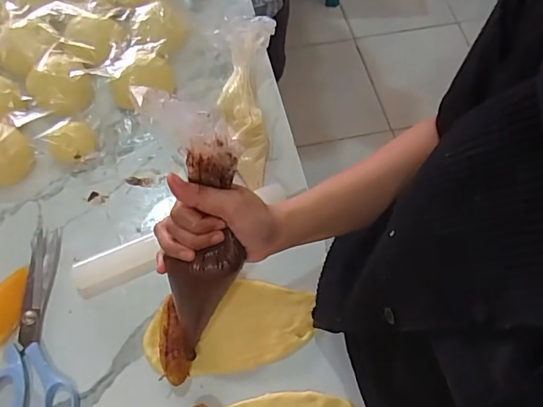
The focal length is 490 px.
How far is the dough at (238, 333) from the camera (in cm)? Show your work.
Opposite edges: (143, 343), (314, 304)
Physical size ~ 16.5 cm
Size in pixels = sqrt((314 - 143)**2 + (343 - 304)**2) = 175 px
Depth = focal length * physical size / size in pixels = 490 * 16.5 / 175 = 46.2 cm
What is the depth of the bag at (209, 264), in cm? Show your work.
Opposite edges: (138, 85), (192, 360)
Physical size ~ 22.4 cm
Size in pixels = sqrt((192 - 138)**2 + (360 - 85)**2) = 280 px
Depth = focal length * physical size / size in pixels = 490 * 22.4 / 280 = 39.2 cm
